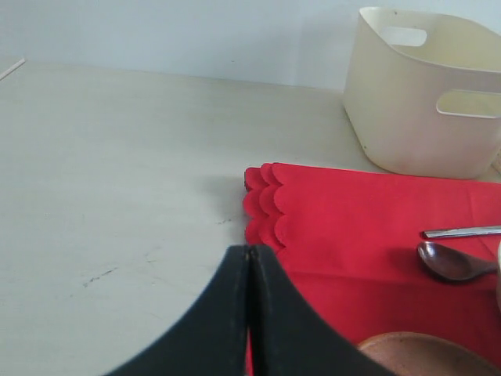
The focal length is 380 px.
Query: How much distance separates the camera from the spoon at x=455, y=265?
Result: 34.7 centimetres
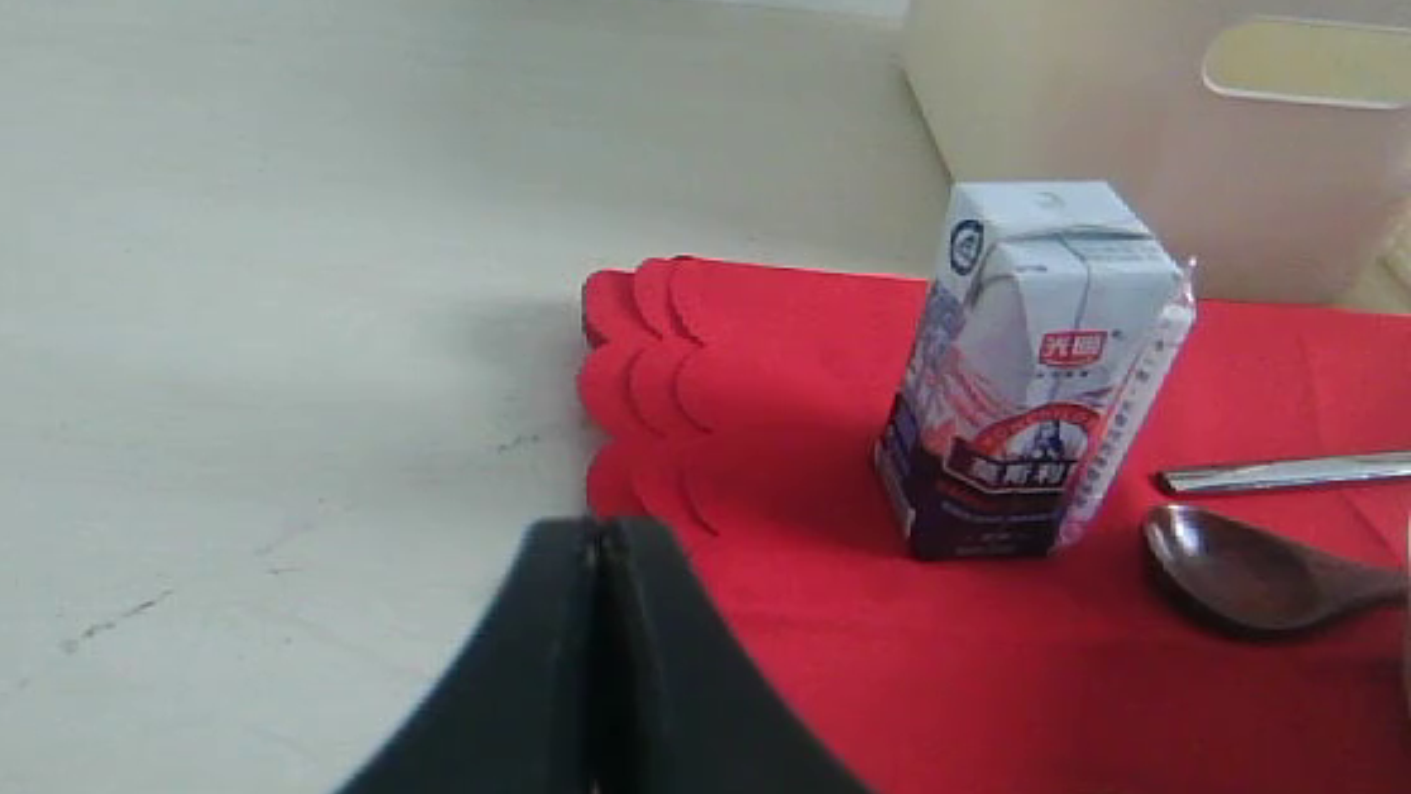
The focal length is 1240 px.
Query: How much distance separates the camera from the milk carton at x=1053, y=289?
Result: 29.1 centimetres
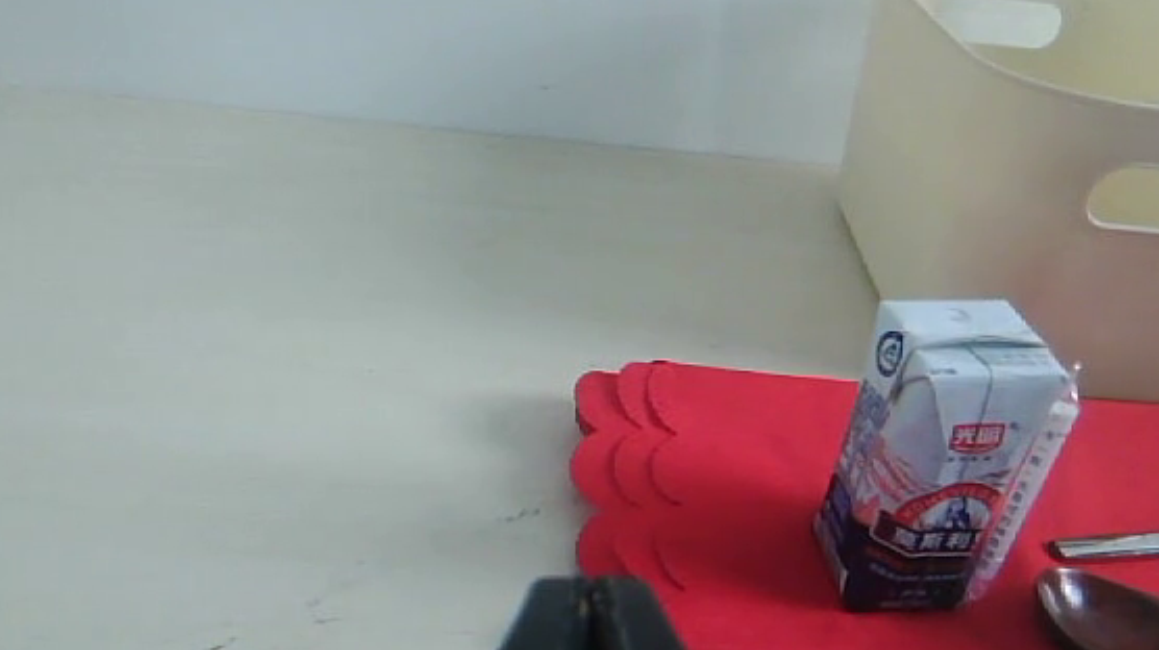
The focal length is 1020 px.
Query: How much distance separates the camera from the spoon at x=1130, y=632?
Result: 34.8 centimetres
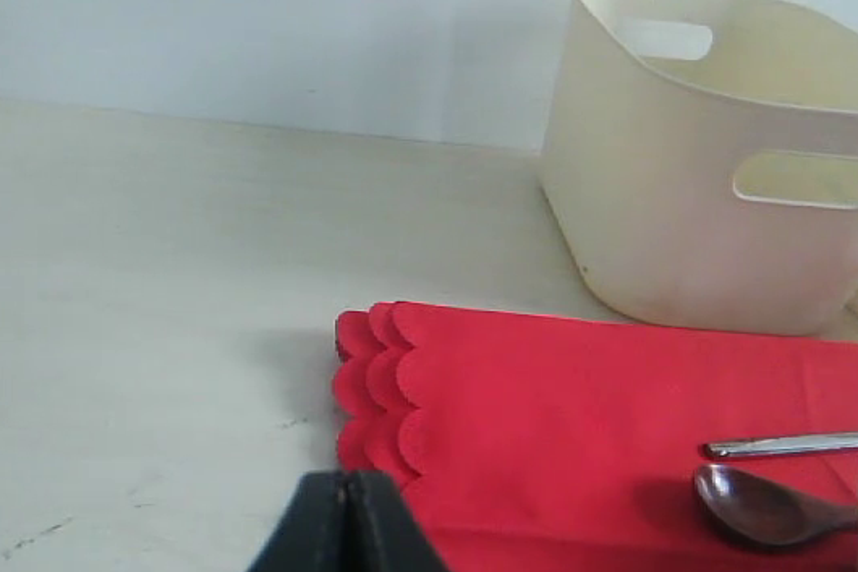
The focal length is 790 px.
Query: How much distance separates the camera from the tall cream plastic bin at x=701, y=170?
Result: 40.8 centimetres
